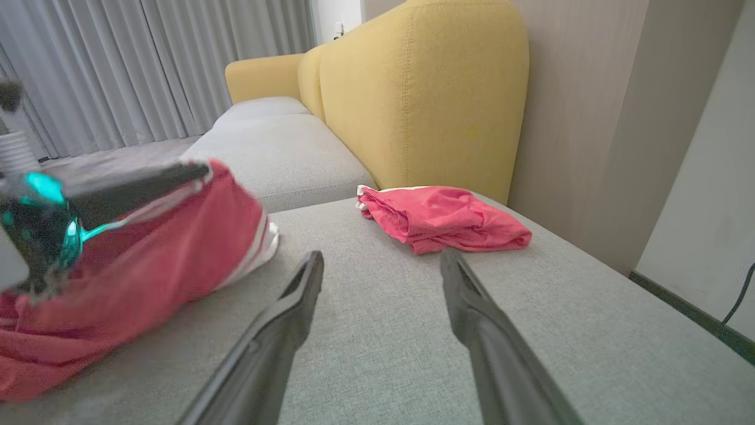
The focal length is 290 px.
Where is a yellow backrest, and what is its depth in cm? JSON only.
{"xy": [417, 96], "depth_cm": 55.3}
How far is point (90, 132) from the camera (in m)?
2.886
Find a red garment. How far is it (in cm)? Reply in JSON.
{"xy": [478, 229], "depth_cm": 31.5}
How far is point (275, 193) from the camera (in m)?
0.626
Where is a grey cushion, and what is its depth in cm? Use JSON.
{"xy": [643, 370], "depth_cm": 19.9}
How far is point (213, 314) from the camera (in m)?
0.250
